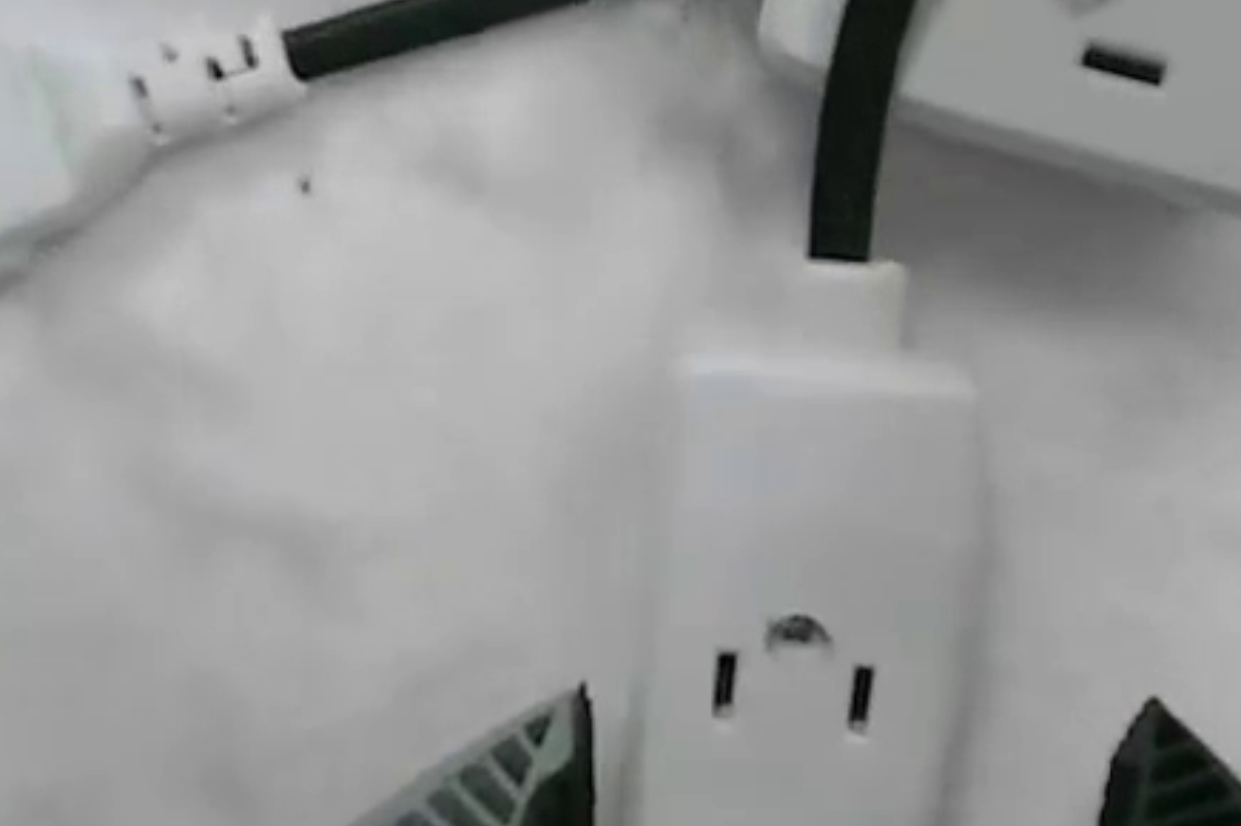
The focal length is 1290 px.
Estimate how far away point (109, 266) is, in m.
0.126
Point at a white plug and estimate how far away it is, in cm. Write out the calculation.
Pixel: (801, 687)
Edge pixels: (662, 547), (972, 586)
Span in the image = √((972 - 662)² + (586 - 547)²) = 312 px
Physical span ≈ 2.8 cm
Distance from the camera = focal length · physical span / span in the image = 1290 · 2.8 / 312 = 11.6 cm
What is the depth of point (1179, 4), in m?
0.098
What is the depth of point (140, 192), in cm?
12.4
